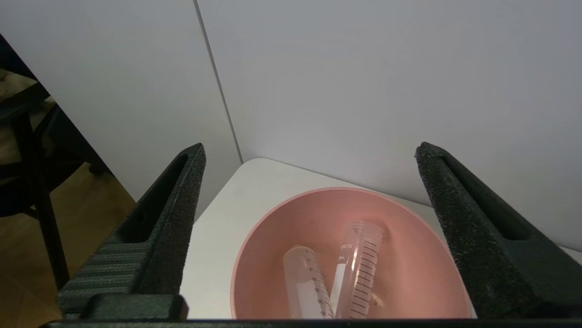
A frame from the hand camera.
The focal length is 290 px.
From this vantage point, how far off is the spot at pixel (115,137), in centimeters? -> 53 centimeters
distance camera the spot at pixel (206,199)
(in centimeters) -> 56 centimeters
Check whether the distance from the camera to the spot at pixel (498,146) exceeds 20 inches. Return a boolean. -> False
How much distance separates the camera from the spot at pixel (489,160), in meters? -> 0.25 meters
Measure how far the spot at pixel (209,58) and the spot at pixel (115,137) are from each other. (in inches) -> 13 inches
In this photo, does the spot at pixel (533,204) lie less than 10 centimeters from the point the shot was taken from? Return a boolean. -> False
